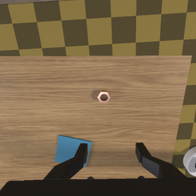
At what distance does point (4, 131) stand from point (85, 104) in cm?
21.6

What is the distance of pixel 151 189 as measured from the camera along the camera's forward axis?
0.083 m

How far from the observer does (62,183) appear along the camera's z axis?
0.091m

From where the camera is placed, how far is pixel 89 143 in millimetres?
369

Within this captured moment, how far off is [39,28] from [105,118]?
23.6cm

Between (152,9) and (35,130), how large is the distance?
0.371 metres

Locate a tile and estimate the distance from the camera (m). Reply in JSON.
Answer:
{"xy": [69, 148], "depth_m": 0.376}

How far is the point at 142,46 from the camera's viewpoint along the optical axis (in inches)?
11.38

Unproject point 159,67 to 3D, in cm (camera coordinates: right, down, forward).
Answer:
(13.3, -6.6, 30.1)

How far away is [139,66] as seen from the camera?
302mm

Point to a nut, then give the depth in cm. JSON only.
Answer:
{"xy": [105, 99], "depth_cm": 32.2}

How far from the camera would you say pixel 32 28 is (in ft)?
0.952

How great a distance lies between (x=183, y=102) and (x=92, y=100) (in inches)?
8.35

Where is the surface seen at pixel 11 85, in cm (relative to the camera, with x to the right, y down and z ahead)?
(-19.1, -2.7, 33.2)

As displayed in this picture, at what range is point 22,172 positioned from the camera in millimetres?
418

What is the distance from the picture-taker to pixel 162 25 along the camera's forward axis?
10.80 inches
